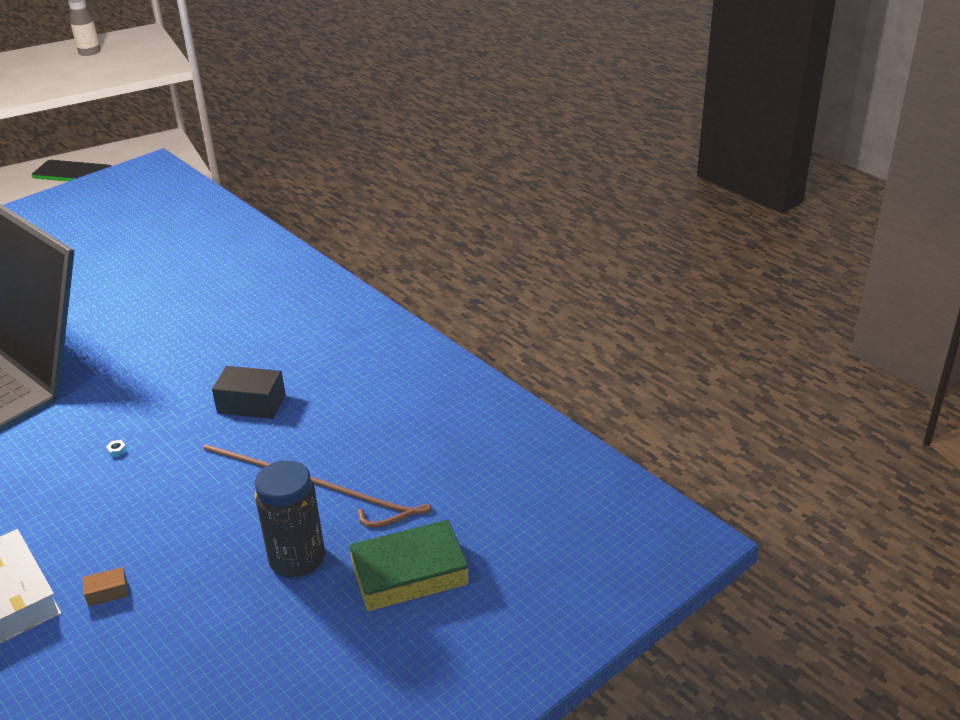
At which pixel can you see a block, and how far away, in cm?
[105, 586], 117.3 cm

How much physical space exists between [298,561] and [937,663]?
1.185 meters

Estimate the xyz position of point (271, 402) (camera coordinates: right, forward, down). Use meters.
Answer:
(-0.261, 1.401, 0.053)

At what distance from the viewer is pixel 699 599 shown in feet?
3.855

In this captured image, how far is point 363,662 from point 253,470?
1.063ft

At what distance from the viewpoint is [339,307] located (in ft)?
5.282

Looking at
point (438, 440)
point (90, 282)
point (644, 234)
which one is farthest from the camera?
point (644, 234)

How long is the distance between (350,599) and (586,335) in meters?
1.513

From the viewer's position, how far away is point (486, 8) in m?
4.356

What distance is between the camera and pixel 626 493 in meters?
1.287

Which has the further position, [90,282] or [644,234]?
[644,234]

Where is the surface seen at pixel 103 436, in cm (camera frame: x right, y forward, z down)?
(-46.9, 139.7, 9.5)

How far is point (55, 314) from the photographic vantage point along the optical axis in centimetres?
141.7

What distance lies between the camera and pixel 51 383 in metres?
1.446

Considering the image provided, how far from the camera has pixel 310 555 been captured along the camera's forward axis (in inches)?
46.62

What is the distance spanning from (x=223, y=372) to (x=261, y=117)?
236.4 centimetres

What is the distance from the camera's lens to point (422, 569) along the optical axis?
3.812 feet

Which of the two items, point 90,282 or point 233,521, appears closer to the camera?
point 233,521

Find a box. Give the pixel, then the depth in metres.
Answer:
(249, 392), 1.393 metres
